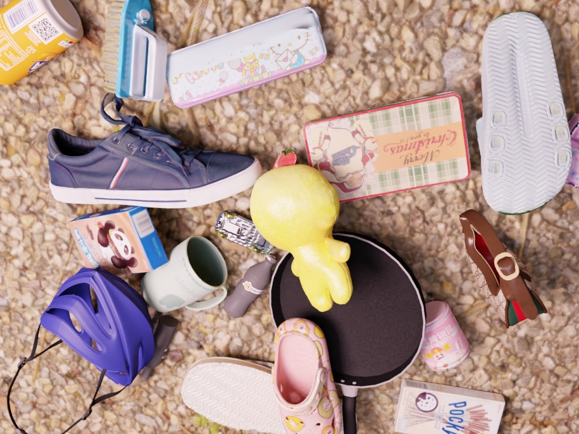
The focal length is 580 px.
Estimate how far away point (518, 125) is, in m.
0.681
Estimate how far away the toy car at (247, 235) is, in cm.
81.9
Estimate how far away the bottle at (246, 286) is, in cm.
83.7
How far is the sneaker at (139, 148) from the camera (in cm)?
76.1
